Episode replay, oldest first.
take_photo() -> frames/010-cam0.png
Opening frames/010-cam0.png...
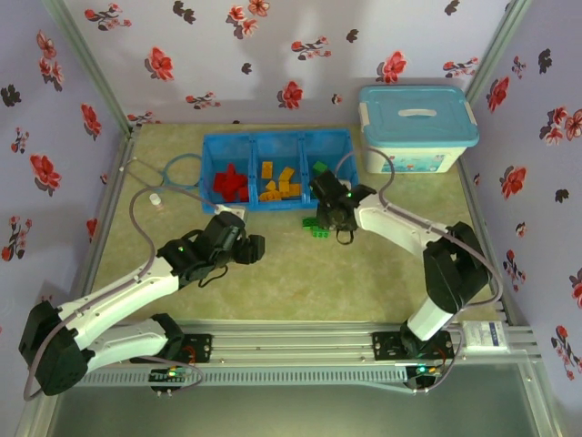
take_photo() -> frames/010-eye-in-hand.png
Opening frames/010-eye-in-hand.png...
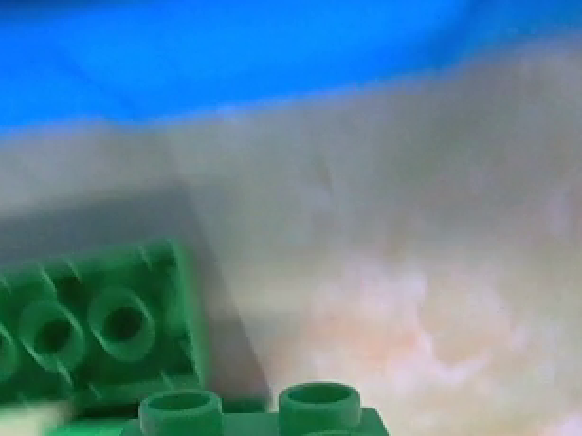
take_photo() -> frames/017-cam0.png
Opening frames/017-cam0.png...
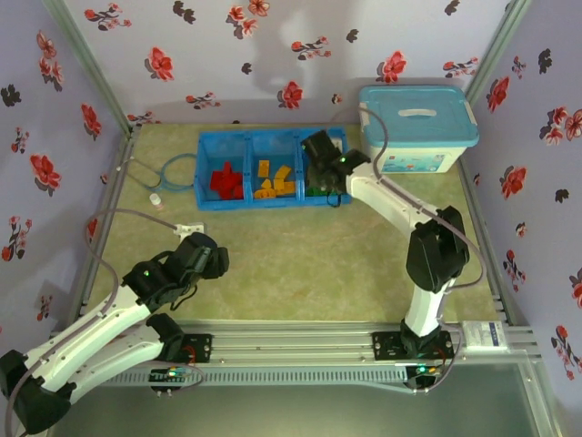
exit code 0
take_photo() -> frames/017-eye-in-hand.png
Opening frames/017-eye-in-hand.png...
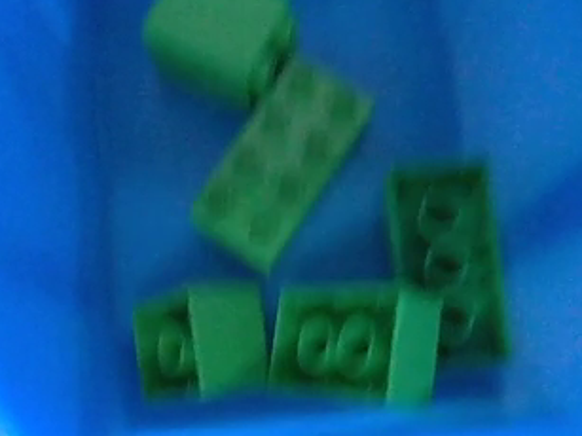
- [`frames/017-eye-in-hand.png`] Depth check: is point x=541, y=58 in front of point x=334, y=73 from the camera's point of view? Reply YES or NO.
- YES
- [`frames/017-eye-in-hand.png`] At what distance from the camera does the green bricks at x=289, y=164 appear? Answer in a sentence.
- The green bricks at x=289, y=164 sit about 24.0cm away.
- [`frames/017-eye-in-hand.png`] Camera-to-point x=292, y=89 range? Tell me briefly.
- Approximately 24.8cm.
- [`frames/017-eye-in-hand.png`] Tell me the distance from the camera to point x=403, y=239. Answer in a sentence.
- The depth is 23.5cm.
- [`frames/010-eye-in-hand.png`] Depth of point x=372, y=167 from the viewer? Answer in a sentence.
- It's about 18.2cm away.
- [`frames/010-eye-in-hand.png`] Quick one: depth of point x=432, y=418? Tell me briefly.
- 17.8cm.
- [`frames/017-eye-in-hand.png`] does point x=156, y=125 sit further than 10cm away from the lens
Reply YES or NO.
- YES
